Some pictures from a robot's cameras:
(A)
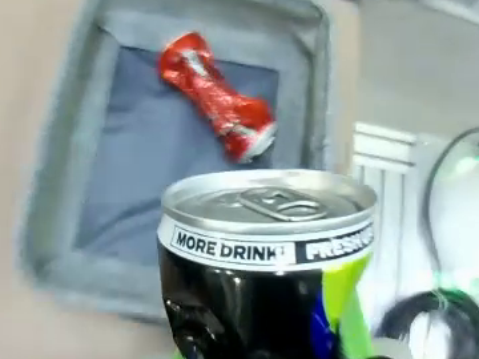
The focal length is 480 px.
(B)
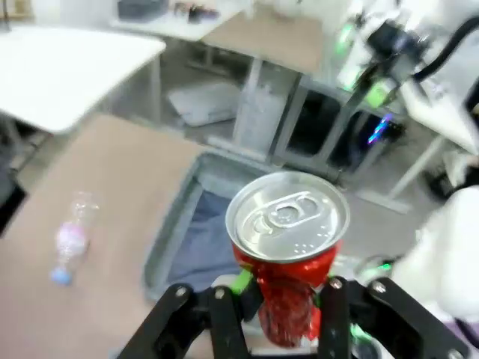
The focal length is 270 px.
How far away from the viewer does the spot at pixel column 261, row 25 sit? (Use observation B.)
152.4 centimetres
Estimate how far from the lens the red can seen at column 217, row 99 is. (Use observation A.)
41.5 centimetres
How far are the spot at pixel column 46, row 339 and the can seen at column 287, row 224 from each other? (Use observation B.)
46.1 centimetres
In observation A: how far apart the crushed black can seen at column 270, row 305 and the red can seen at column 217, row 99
33.3 centimetres
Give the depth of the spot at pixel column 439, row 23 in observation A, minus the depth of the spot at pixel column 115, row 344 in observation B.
129.6 centimetres
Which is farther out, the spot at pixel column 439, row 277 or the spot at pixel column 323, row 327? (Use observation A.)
the spot at pixel column 439, row 277
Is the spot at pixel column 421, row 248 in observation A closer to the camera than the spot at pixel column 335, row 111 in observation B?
yes
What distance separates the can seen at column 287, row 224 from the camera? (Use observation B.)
11.2 centimetres
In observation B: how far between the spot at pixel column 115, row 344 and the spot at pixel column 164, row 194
30.4 centimetres
